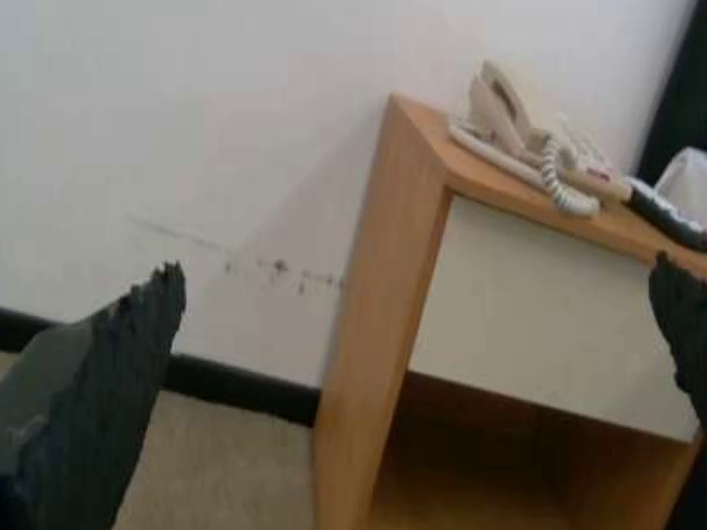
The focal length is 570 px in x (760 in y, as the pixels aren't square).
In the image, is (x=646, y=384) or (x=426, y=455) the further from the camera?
(x=426, y=455)

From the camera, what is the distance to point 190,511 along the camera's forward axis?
2.443 feet

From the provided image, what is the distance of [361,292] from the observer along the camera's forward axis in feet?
2.547

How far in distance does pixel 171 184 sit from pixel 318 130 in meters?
0.217

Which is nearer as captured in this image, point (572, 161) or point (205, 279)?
point (572, 161)

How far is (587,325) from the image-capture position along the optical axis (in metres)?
0.587

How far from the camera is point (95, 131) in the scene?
2.612 ft

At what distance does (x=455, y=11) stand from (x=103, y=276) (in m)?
0.586

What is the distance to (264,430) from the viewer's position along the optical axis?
0.912m

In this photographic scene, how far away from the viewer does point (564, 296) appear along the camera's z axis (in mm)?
573

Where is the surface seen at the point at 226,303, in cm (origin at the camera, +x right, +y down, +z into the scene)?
(-19.4, 4.4, 88.8)

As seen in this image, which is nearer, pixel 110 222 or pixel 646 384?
pixel 646 384

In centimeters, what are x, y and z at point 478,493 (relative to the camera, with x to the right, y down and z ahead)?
(18.6, 25.2, 82.6)

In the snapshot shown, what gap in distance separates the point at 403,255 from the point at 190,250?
0.382 m

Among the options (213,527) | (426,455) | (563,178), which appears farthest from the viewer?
(426,455)

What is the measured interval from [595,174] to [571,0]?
0.299 m

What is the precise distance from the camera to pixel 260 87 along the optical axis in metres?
0.801

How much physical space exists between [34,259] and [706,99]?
998 millimetres

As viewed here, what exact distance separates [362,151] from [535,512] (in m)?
0.477

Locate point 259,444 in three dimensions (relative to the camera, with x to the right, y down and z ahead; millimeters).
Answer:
(-144, 209, 882)

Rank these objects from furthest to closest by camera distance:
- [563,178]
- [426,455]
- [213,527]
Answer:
[426,455], [213,527], [563,178]

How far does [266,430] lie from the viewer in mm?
915

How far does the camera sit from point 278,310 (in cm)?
89.9
